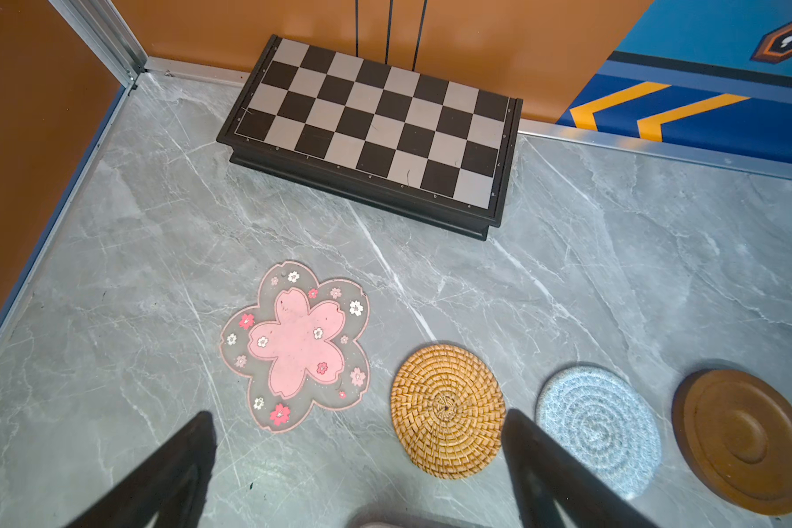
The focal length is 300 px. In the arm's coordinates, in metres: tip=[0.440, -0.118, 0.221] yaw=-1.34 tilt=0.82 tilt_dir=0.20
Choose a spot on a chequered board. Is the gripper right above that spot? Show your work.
Chequered board: pixel (372, 127)
Where the gripper would land: (355, 392)
Error right in the picture ≈ 0.019 m
Error up in the picture ≈ 0.259 m
Picture right, in the arm's axes = (cos(yaw), sin(yaw)) = (cos(-1.34), sin(-1.34)) = (0.229, -0.973)
Picture up, in the arm's axes = (-sin(yaw), cos(yaw)) = (0.973, 0.229)
Move = error right · picture right + error up · picture up = 0.019 · (0.229, -0.973) + 0.259 · (0.973, 0.229) = (0.256, 0.041) m
New position = tip + move = (0.440, -0.118) + (0.256, 0.041) = (0.696, -0.077) m
Distance to move = √(0.256² + 0.041²) = 0.259 m
Lined up (within 0.02 m)? 0.259 ≥ 0.02, so no
